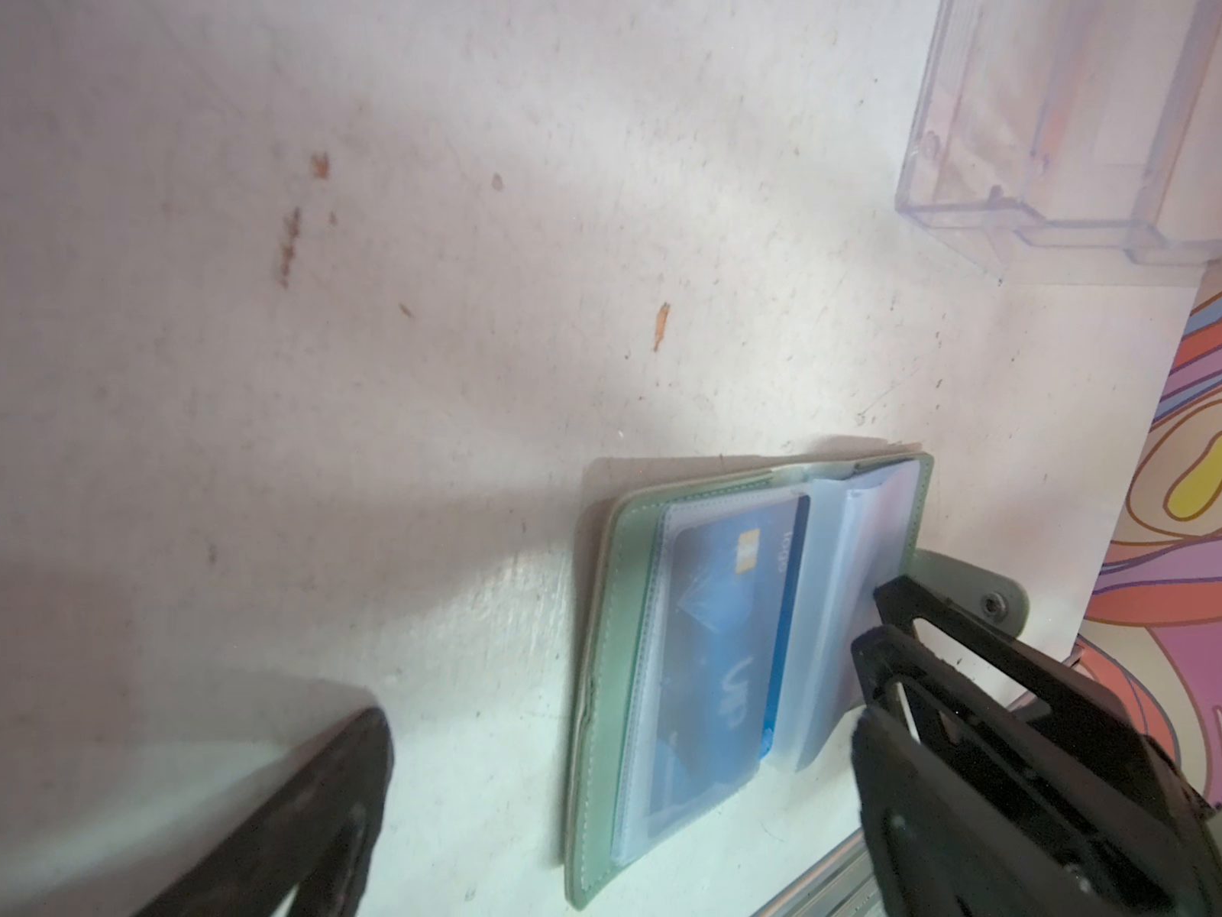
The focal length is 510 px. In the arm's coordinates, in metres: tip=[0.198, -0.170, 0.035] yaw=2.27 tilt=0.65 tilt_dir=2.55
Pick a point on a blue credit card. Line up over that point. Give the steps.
Blue credit card: at (725, 635)
Going straight down, the gripper lands at: (542, 660)
Offset right in the picture ≈ 0.058 m
Offset up in the picture ≈ -0.017 m (as if seen from straight overhead; perspective puts the point's pixel above the landing spot)
Picture right, in the arm's axes = (cos(yaw), sin(yaw)) = (cos(2.27), sin(2.27)) = (-0.644, 0.765)
Picture up, in the arm's axes = (-sin(yaw), cos(yaw)) = (-0.765, -0.644)
Move = offset right * picture right + offset up * picture up = 0.058 * (-0.644, 0.765) + (-0.017) * (-0.765, -0.644) = (-0.024, 0.055) m
Target = tip + move = (0.198, -0.170) + (-0.024, 0.055) = (0.174, -0.115) m
Distance to move = sqrt((-0.024)^2 + 0.055^2) = 0.060 m
Lined up to begin with (within 0.02 m)? 0.060 >= 0.02, so no
